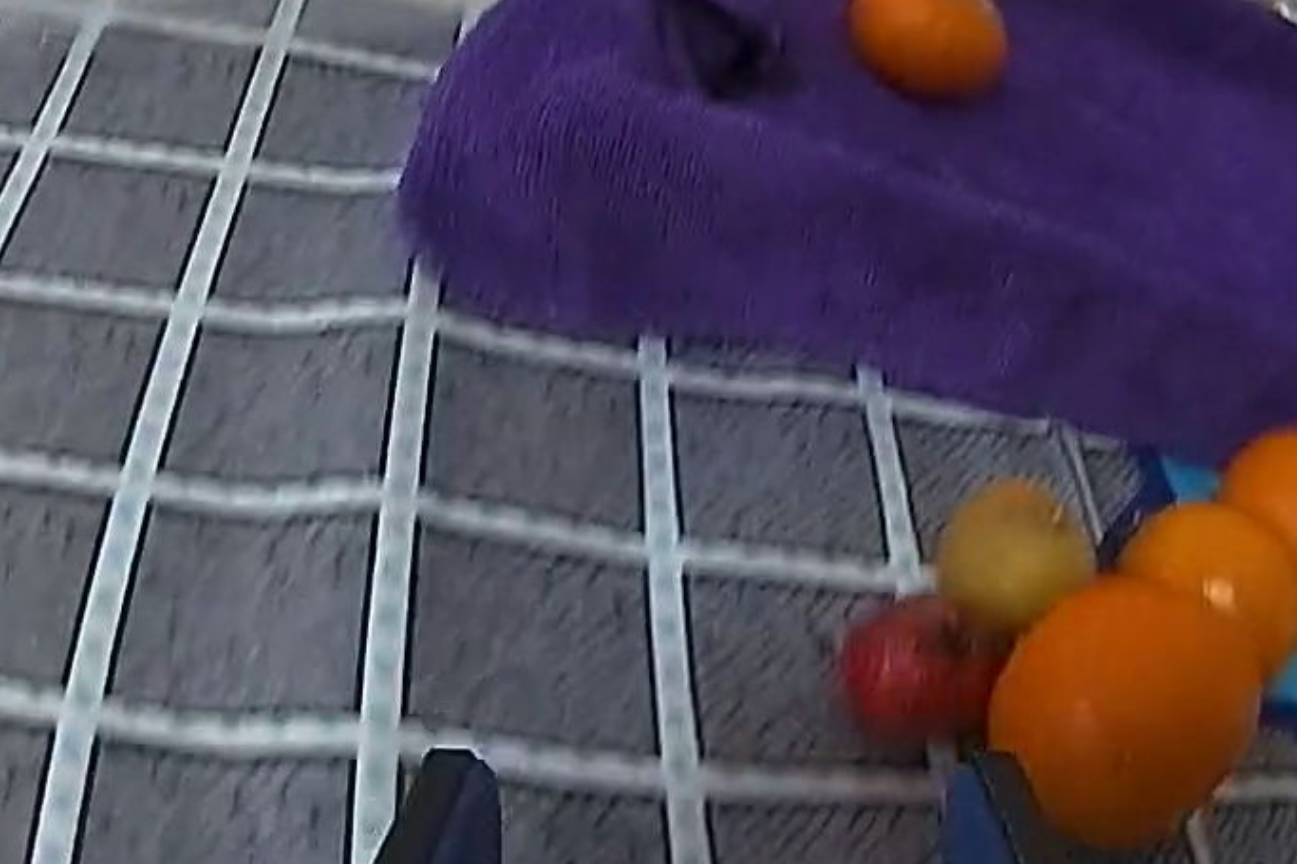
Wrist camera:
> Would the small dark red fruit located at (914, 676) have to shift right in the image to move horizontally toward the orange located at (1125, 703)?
yes
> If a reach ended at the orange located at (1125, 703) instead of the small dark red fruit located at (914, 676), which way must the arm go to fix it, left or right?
left
